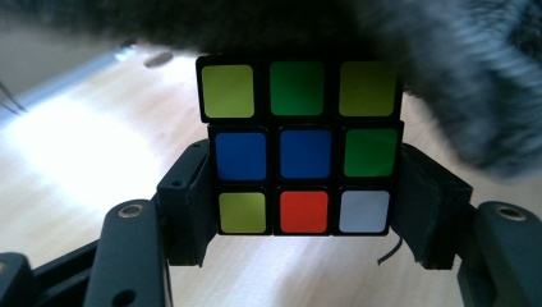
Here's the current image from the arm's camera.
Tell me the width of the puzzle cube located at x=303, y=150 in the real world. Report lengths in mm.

About 57 millimeters, judging by the image.

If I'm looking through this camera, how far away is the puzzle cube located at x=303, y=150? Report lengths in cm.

Its depth is about 8.4 centimeters.

